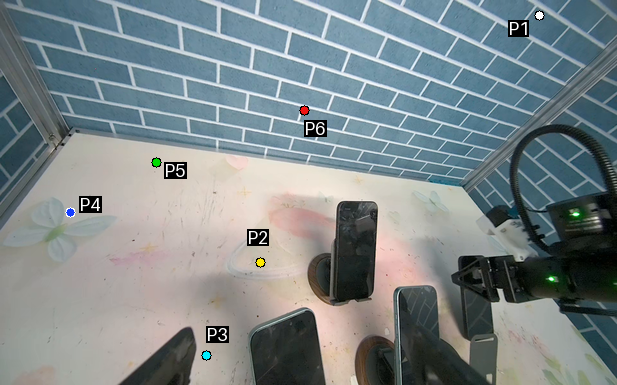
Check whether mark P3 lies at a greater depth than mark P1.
no

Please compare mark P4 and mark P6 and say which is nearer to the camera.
mark P4

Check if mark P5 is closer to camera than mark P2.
no

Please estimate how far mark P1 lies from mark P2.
73.9 centimetres

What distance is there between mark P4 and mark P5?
15.9 centimetres

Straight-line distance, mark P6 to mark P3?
49.0 centimetres

